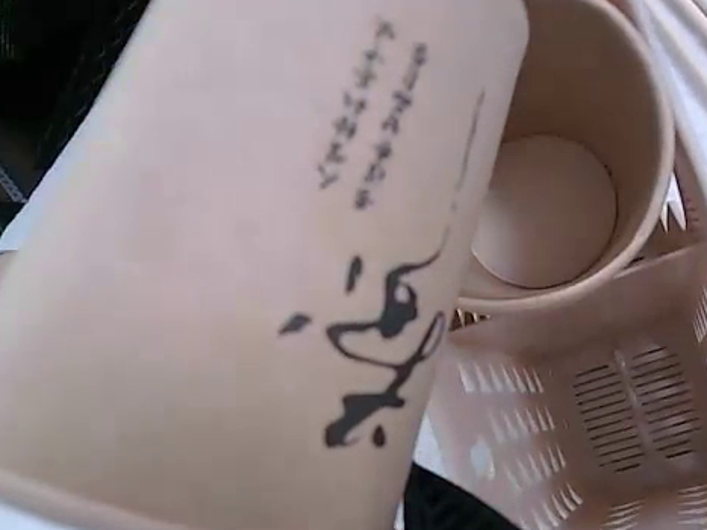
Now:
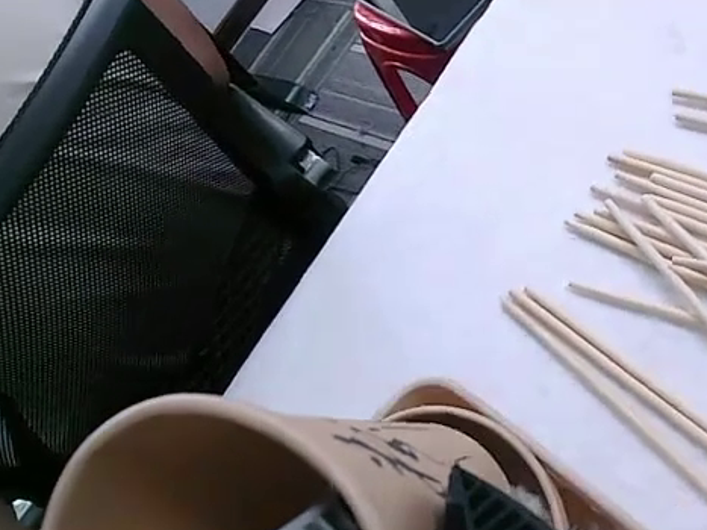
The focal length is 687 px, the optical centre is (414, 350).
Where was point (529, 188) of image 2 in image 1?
out of view
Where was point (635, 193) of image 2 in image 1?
out of view
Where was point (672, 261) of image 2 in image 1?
out of view
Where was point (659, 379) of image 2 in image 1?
out of view
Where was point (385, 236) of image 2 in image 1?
out of view
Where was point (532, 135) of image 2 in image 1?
out of view
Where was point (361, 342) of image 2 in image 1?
out of view
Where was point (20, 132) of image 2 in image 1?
out of view
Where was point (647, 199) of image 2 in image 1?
out of view
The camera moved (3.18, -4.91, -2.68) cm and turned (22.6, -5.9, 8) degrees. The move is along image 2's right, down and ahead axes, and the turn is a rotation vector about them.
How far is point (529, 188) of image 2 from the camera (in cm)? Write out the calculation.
Match in image 1: out of view, so can't triangulate
Depth by eye ≈ 37.6 cm
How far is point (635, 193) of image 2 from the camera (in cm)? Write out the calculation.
Match in image 1: out of view, so can't triangulate
Depth by eye ≈ 34.9 cm
